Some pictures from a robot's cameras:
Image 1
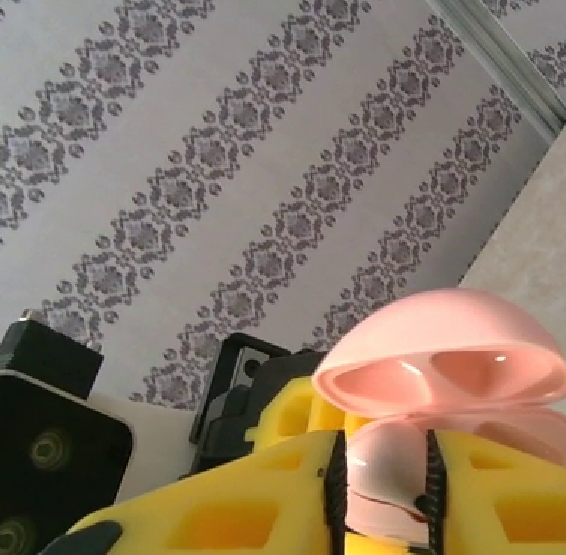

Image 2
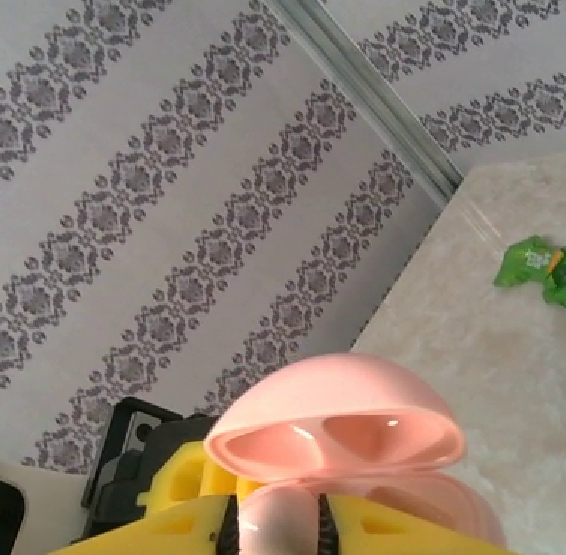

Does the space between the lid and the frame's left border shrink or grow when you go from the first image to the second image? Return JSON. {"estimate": "shrink"}
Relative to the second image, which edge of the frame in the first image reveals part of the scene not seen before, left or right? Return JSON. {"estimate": "left"}
